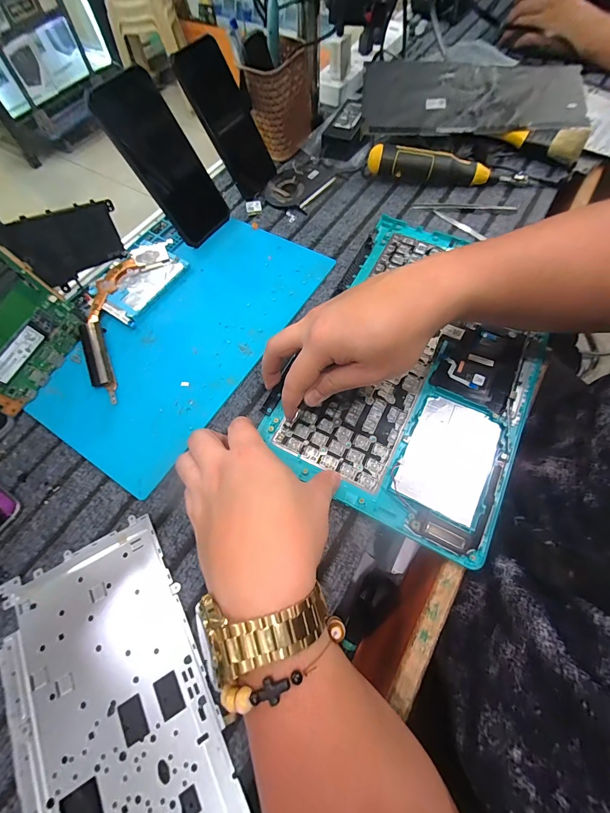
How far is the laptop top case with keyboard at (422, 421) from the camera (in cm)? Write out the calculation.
Opposite edges: (440, 232), (302, 481)
Actual span across the view ≈ 29.9 cm
Span in the image = √((440 − 302)² + (481 − 232)²) = 285 px
Focal length ≈ 330 px
Depth = focal length × actual span / span in the image = 330 × 29.9 / 285 = 34.6 cm
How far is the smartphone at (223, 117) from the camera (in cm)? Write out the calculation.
Opposite edges: (188, 45), (266, 187)
Actual span across the view ≈ 21.2 cm
Span in the image = √((266 − 188)² + (187 − 45)²) = 162 px
Depth = focal length × actual span / span in the image = 330 × 21.2 / 162 = 43.2 cm
